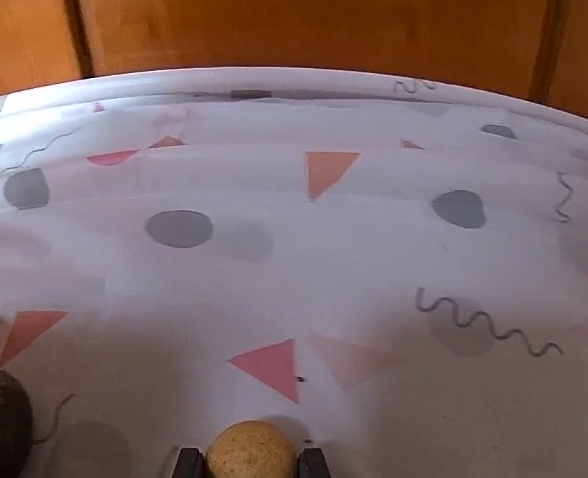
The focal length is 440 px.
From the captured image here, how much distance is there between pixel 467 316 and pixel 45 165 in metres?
0.226

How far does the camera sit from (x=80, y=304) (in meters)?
0.168

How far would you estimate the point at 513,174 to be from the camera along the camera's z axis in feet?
0.725

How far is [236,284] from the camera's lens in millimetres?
179

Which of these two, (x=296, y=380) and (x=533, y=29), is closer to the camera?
(x=296, y=380)

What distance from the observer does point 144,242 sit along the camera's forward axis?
19.5cm

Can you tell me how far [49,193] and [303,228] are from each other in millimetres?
140

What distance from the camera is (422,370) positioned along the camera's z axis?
0.150m

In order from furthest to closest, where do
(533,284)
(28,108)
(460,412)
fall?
(28,108)
(533,284)
(460,412)

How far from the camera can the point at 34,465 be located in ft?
0.363

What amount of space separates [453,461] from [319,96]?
0.283 m

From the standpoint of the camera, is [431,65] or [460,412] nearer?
[460,412]

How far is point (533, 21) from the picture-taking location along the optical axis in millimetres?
302

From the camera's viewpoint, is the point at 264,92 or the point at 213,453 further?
the point at 264,92

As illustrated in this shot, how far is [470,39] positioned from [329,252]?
0.253m

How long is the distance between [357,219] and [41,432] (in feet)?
0.544

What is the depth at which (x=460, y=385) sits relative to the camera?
0.476ft

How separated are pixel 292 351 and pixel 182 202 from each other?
0.333 feet

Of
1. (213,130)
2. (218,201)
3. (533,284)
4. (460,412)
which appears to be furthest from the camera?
(213,130)

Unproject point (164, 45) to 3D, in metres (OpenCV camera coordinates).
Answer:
(-0.101, -0.168, 0.336)

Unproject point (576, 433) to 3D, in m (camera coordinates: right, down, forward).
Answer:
(0.108, 0.063, 0.127)

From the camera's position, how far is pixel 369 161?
21.6 centimetres

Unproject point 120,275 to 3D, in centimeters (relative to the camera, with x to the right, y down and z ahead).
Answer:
(-7.5, 1.4, 18.1)
